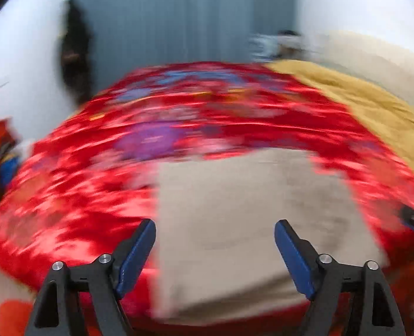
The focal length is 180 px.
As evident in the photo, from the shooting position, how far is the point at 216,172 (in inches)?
12.08

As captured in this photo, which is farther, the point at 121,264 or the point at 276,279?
the point at 276,279

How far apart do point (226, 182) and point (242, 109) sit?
35.1cm

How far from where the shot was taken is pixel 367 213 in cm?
21.1

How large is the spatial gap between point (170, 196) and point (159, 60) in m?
2.746

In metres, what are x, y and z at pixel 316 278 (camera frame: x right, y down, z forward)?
(0.048, 0.049, 0.059)

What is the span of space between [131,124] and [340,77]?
123.3 centimetres

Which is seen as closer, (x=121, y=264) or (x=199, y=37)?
(x=121, y=264)

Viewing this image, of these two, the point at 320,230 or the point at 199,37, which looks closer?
the point at 320,230

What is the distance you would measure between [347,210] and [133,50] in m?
3.034

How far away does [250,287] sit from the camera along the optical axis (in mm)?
158

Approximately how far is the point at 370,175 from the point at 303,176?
7.42 inches

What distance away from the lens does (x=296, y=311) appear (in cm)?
13.9

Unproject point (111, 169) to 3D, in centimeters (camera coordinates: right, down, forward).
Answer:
(-19.8, 0.2, 34.1)

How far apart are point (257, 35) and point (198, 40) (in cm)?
85.6

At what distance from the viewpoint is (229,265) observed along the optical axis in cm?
18.0

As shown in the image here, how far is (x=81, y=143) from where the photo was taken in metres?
0.445

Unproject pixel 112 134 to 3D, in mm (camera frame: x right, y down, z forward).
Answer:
(-266, -95, 460)

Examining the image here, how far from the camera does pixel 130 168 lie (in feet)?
1.118

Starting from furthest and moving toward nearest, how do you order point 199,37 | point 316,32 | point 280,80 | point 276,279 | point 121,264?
point 199,37 > point 316,32 > point 280,80 > point 276,279 > point 121,264

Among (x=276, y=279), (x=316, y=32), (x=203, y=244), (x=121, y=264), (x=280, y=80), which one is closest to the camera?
(x=121, y=264)

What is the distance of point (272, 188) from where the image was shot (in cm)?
27.3

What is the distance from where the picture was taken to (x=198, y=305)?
0.477 ft
